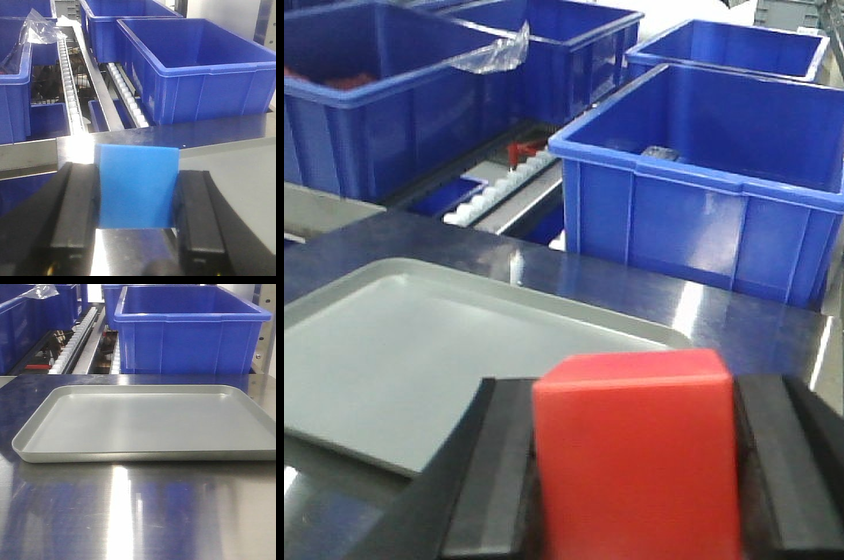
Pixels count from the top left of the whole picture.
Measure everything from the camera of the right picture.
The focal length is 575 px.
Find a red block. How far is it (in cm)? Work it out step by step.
Pixel: (637, 457)
Endpoints: (537, 462), (736, 452)
Apparent span = √((736 - 537)² + (462 - 452)²) = 199 px
Physical span ≈ 3.3 cm
Depth = focal length · physical span / apparent span = 575 · 3.3 / 199 = 9.5 cm
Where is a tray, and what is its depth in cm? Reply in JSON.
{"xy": [417, 351], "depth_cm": 53.0}
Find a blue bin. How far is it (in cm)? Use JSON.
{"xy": [708, 175], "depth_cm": 65.4}
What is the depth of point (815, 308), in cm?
71.4
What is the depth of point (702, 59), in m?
1.454
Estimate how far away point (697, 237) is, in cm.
70.7
